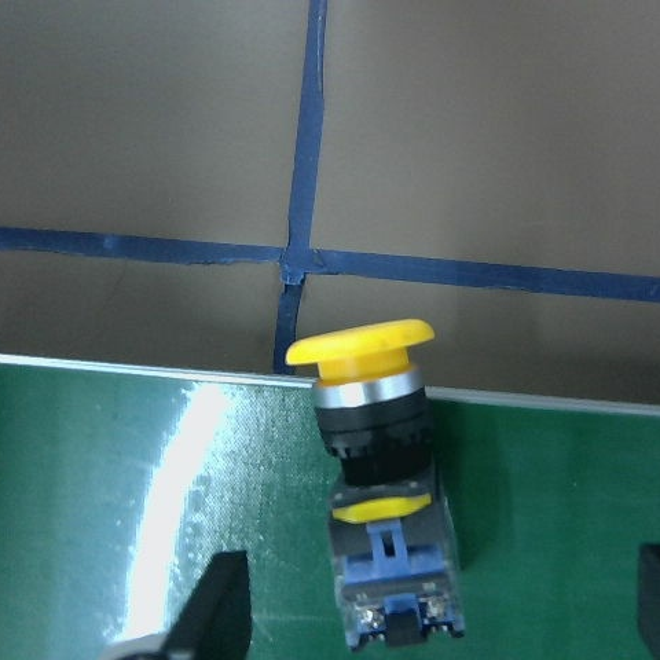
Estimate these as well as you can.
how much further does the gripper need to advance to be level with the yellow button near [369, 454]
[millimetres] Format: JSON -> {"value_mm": 14}
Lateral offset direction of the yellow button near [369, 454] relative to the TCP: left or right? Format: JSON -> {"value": "left"}
